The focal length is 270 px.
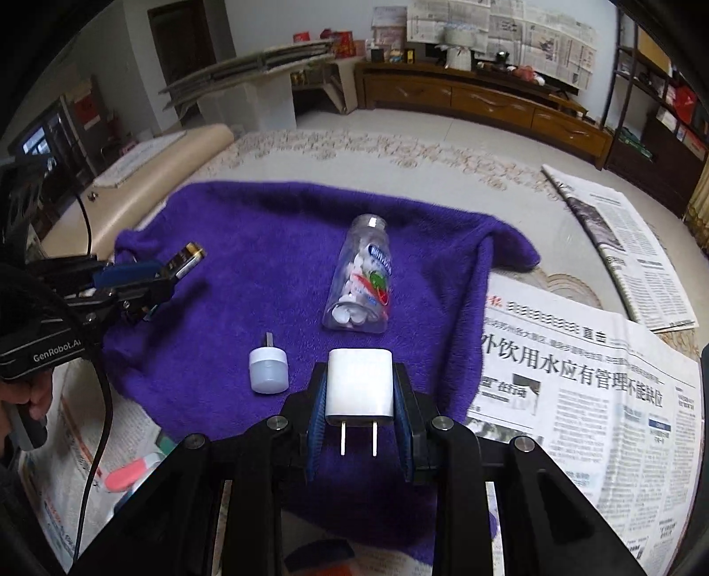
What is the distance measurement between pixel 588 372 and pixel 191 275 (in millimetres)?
338

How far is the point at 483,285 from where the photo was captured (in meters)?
0.150

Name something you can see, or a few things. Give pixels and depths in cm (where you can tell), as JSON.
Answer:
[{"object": "clear pill bottle", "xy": [364, 284]}, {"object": "pink tube", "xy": [128, 476]}, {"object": "white plug charger", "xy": [360, 383], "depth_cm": 10.0}, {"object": "small white USB lamp", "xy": [267, 369], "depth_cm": 14.2}]

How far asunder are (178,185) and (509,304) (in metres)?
0.493

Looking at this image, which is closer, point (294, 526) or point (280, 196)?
point (294, 526)

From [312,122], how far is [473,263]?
1911mm

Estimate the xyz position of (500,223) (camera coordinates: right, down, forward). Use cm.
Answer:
(9.7, -5.4, 16.5)

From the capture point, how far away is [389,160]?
1.022ft

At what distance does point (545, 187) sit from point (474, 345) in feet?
0.961

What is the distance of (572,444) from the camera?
0.118m

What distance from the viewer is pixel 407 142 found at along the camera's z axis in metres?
0.343

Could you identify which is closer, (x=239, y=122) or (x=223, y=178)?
(x=223, y=178)

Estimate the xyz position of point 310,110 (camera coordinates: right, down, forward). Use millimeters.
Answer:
(-398, -1556, 1782)

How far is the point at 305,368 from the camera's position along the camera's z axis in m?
0.162

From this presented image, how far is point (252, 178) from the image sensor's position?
0.320 meters

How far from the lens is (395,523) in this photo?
105 mm

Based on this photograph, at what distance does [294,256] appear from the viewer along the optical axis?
21.6cm

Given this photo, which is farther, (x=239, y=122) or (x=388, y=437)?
(x=239, y=122)
